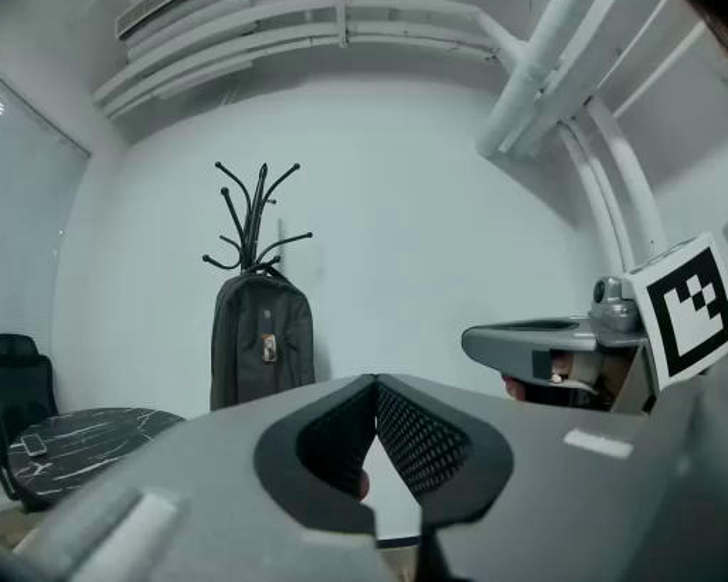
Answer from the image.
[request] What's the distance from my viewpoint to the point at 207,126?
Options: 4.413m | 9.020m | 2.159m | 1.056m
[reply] 1.056m
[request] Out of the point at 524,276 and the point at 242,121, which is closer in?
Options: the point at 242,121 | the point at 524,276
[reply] the point at 524,276
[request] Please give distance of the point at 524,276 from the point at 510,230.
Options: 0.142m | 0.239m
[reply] 0.239m
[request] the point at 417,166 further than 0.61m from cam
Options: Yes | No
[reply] Yes
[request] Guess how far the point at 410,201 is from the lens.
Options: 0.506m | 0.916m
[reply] 0.916m
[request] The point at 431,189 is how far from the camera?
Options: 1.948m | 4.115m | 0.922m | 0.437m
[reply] 0.922m
